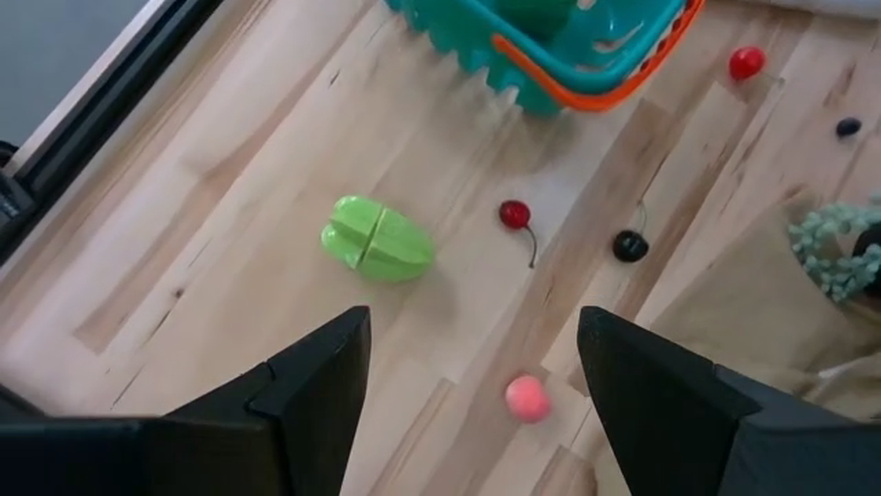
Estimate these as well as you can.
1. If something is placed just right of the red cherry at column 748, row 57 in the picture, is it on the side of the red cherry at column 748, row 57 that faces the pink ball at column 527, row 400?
no
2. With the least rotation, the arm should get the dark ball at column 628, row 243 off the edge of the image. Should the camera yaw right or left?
left
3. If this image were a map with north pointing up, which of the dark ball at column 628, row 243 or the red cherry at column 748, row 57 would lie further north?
the red cherry
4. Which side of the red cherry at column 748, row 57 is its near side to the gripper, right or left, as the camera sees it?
left
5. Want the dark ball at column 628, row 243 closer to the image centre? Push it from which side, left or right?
right
